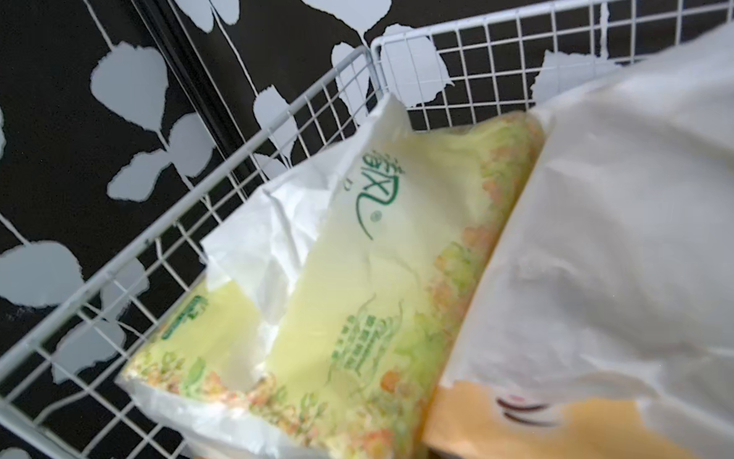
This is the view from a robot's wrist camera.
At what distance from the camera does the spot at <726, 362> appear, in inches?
2.6 inches, roughly.
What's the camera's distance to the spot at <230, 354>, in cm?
About 10.7 centimeters.
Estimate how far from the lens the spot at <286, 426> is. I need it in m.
Somewhere near 0.085 meters.
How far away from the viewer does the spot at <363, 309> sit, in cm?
Around 9.2 centimeters.
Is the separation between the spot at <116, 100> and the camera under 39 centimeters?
No
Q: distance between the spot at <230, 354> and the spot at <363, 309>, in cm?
4.1 centimeters
